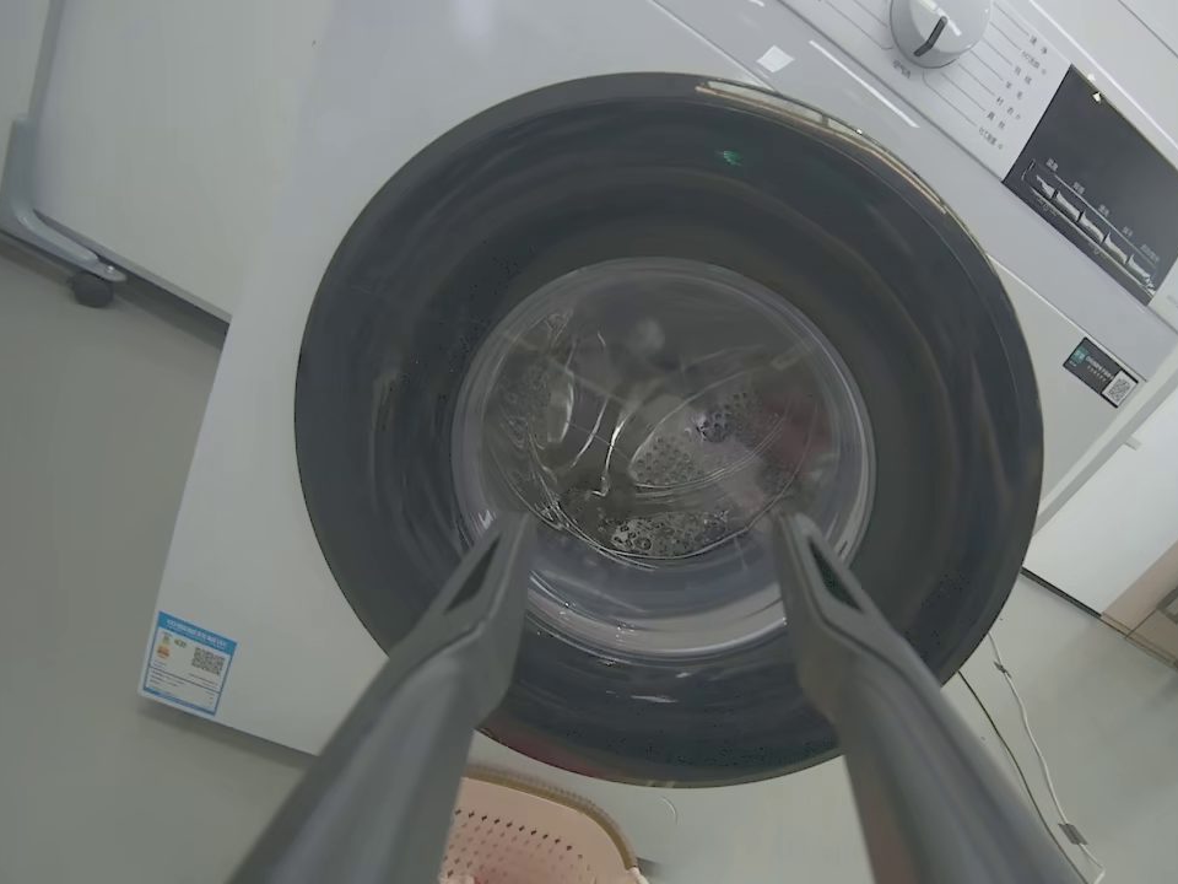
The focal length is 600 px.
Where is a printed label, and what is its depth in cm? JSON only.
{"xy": [193, 652], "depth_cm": 45.4}
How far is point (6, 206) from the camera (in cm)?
74.2
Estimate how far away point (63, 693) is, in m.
0.485
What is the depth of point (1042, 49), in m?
0.329
